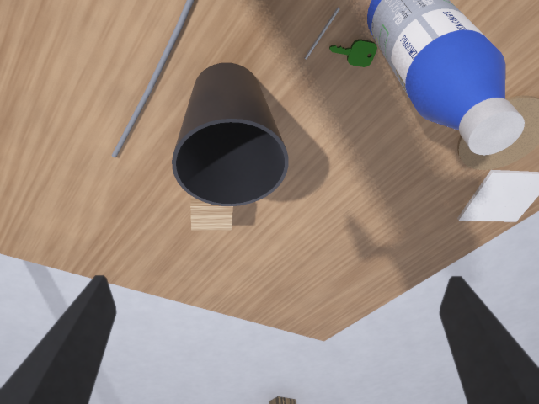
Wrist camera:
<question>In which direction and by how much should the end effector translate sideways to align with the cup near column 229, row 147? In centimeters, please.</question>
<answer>left: 4.2</answer>
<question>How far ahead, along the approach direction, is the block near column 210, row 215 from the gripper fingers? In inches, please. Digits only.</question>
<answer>10.2</answer>
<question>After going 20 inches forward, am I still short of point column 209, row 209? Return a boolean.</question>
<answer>false</answer>
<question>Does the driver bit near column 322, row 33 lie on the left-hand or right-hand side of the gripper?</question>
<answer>right</answer>
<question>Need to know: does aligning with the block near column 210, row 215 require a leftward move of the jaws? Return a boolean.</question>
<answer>true</answer>
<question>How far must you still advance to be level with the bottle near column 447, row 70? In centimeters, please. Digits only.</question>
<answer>16.3</answer>
